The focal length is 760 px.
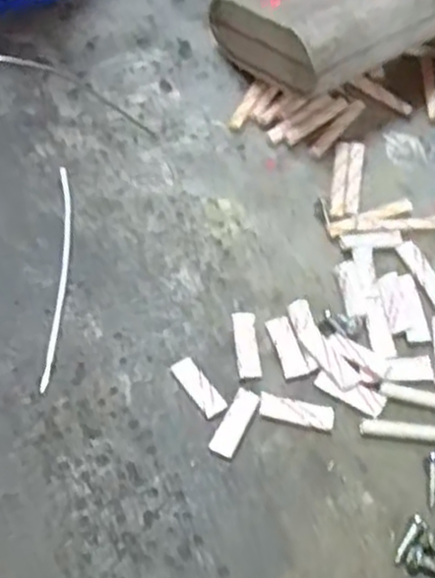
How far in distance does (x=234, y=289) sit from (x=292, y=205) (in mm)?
38

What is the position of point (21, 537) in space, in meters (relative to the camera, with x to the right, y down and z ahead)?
(-0.052, 0.066, 0.202)

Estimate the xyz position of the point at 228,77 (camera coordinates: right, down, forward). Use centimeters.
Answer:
(0.4, -7.9, 28.7)

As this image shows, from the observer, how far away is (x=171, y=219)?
0.830ft

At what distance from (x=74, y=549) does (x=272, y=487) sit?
0.181 feet

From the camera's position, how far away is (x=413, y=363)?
0.224 meters

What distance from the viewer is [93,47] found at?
0.957ft

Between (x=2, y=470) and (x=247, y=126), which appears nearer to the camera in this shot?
(x=2, y=470)

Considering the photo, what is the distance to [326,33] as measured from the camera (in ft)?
0.792

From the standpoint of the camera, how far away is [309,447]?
0.701ft

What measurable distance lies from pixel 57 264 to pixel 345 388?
3.91 inches

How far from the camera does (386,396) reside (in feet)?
0.722

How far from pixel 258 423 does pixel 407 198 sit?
9.6 centimetres

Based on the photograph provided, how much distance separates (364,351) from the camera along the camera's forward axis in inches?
8.87

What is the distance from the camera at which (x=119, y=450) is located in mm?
214

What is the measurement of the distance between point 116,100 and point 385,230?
4.26 inches

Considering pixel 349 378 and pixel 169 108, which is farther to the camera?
pixel 169 108

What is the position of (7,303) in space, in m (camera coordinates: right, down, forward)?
(-0.065, 0.005, 0.237)

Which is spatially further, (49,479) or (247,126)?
(247,126)

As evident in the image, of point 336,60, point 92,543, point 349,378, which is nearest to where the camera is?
point 92,543

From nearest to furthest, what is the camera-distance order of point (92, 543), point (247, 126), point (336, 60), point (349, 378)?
point (92, 543)
point (349, 378)
point (336, 60)
point (247, 126)

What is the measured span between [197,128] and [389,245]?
80 millimetres

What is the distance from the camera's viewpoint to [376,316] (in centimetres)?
23.2
